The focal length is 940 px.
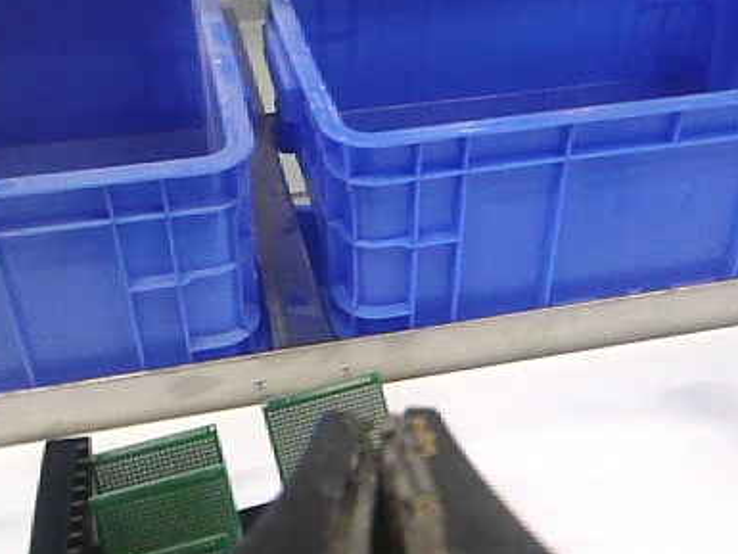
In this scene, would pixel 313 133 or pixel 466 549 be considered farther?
pixel 313 133

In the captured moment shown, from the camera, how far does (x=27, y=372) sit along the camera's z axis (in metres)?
0.57

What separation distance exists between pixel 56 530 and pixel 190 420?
20.3 cm

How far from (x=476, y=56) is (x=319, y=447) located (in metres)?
0.77

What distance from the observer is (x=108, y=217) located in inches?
20.16

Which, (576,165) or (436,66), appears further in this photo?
(436,66)

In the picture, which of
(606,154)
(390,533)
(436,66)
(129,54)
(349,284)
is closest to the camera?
(390,533)

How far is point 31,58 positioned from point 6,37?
0.079 ft

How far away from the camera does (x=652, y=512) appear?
1.684 ft

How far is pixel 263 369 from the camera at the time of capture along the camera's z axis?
600 mm

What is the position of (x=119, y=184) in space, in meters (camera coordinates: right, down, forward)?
(-0.132, -0.049, 0.500)

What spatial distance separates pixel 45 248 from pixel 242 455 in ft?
0.55

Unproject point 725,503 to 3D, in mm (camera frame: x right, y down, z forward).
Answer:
(194, 123, 517)

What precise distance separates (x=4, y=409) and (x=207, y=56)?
25.4cm

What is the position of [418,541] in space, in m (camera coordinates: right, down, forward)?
(0.005, 0.025, 0.091)

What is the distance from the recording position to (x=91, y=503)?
414 mm

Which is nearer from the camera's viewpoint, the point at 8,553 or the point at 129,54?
the point at 8,553

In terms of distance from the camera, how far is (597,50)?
86.8cm

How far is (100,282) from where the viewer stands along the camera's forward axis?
0.54 metres

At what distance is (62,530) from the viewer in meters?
0.40

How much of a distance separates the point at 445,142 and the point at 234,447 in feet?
0.73

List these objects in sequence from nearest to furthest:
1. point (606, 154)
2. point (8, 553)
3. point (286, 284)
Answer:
point (8, 553), point (606, 154), point (286, 284)

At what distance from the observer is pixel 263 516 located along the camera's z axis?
0.09 metres
